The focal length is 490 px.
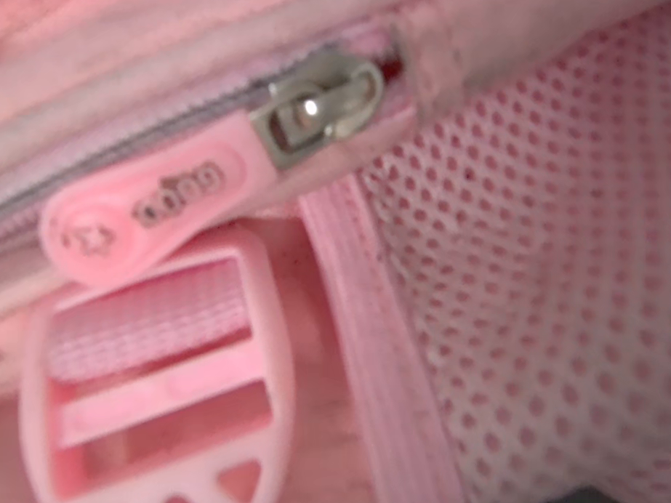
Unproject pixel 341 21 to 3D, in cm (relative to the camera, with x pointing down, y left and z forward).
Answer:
(-2.5, 0.0, 5.4)

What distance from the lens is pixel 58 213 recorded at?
5.5 cm

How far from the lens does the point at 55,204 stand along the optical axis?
2.16 inches

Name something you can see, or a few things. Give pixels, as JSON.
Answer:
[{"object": "strap buckle", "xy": [158, 421]}]

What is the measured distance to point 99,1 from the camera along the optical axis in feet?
0.186

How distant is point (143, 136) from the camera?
55mm

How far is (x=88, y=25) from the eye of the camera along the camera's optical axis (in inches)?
2.21

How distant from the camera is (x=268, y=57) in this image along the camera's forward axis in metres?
0.054

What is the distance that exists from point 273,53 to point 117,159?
0.84 inches

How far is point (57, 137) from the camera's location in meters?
0.054

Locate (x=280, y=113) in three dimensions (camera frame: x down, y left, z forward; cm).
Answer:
(-1.5, 0.7, 5.6)

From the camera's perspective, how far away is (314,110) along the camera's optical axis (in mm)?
56
